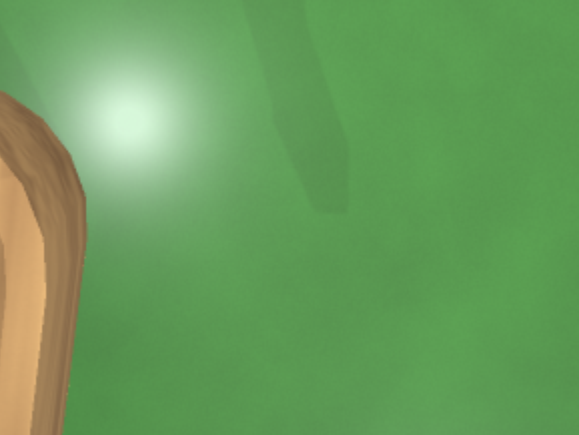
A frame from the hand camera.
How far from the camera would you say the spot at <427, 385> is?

Close to 19.4 centimeters.

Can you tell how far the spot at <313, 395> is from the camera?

Looks like 19.2 centimeters.

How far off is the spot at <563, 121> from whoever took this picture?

Estimated at 18.2 centimeters.

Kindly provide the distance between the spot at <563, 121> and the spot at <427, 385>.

~7.8 centimeters

